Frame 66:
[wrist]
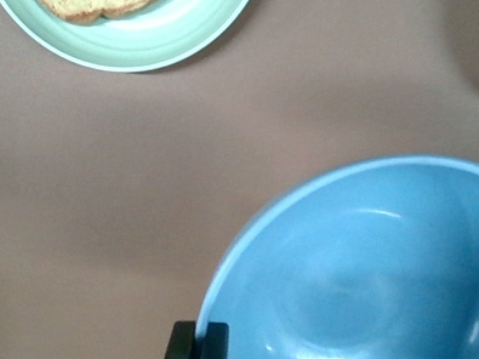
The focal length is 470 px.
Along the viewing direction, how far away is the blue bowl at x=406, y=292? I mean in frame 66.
approximately 19.1 cm
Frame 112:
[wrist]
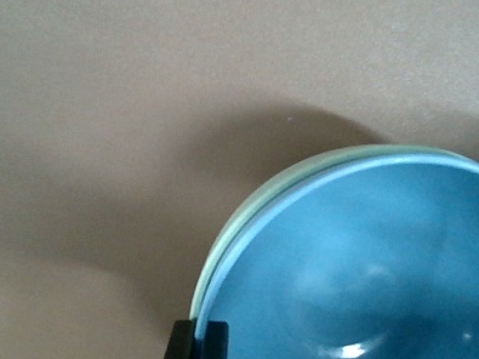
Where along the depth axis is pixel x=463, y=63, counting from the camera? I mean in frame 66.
approximately 32.9 cm
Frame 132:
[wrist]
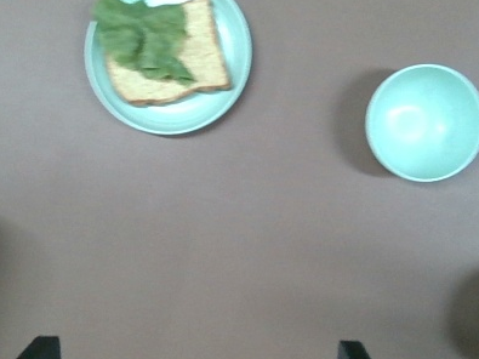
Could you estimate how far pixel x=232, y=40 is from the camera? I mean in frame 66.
approximately 33.5 cm
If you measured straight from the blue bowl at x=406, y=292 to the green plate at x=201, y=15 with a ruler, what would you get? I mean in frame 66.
approximately 22.5 cm
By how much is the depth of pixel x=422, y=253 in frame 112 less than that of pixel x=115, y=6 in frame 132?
37.4 cm
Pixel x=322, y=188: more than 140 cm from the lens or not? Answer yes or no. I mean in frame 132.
no
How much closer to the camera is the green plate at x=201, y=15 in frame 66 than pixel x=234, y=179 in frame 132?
27.5 cm
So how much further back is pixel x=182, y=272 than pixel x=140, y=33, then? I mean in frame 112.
approximately 3.1 cm
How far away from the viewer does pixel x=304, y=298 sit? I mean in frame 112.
approximately 19.6 cm
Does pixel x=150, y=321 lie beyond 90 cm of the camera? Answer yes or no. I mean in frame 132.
no
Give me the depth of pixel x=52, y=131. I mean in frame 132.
approximately 59.5 cm
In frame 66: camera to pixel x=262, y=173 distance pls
approximately 35.8 cm
